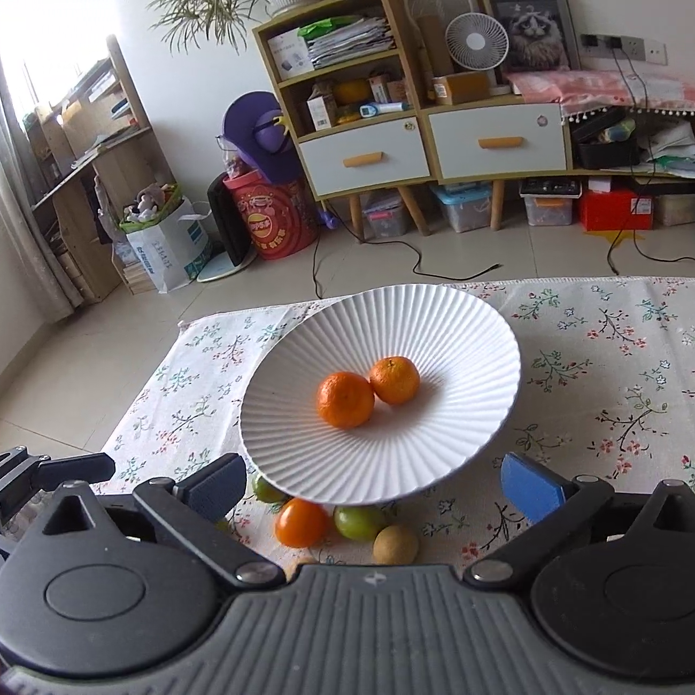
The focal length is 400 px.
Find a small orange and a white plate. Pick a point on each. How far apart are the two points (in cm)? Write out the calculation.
Small orange: at (345, 396), depth ≈ 27.5 cm
White plate: at (464, 350), depth ≈ 29.3 cm
Gap in the image plane ≈ 9.3 cm
Depth gap = 29.3 − 27.5 = 1.8 cm
Distance = √(gap in the image plane² + depth gap²) = √(9.3² + 1.8²) = 9.5 cm
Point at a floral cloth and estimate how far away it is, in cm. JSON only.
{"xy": [648, 379], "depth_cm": 25.3}
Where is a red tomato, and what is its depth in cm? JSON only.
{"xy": [301, 522], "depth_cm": 22.9}
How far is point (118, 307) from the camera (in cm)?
162.3
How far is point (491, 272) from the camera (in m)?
0.98
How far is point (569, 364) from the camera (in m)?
0.29
